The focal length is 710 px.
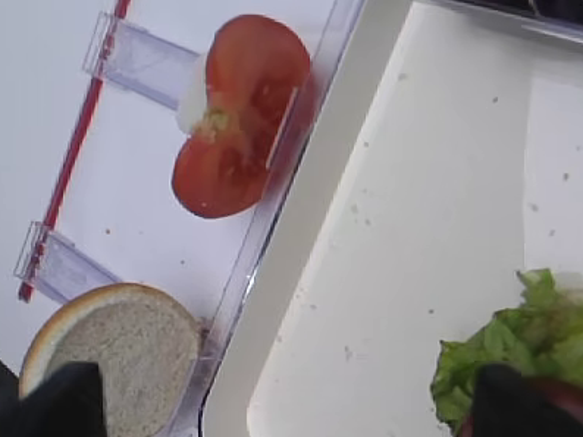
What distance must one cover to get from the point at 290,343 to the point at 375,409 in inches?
2.09

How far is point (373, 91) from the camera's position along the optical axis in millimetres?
328

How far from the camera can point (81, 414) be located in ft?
0.330

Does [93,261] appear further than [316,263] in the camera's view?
Yes

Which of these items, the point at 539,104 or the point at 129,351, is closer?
the point at 539,104

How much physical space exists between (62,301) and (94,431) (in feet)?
1.161

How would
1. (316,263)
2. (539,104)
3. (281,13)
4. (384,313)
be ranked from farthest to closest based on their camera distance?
1. (281,13)
2. (316,263)
3. (384,313)
4. (539,104)

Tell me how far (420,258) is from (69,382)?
0.222 metres

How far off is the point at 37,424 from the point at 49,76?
0.413 meters

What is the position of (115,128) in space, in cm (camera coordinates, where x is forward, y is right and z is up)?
(43.0, -10.6, 5.4)

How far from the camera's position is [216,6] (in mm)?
392

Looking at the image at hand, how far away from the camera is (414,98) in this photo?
1.045 ft

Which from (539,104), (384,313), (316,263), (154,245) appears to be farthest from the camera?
(154,245)

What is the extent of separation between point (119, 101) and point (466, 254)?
0.235 m

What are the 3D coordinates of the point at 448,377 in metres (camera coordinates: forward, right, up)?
(0.273, 0.060, -0.061)

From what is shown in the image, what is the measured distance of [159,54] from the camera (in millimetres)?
412

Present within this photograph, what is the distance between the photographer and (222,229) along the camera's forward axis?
0.378m

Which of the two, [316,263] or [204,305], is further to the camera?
[204,305]

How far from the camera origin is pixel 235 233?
373mm

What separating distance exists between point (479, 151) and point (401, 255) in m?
0.056

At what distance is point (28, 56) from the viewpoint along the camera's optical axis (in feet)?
1.585

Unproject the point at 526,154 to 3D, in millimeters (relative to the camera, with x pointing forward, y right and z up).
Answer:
(288, 94, 26)

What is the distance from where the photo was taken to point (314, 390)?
1.099 ft
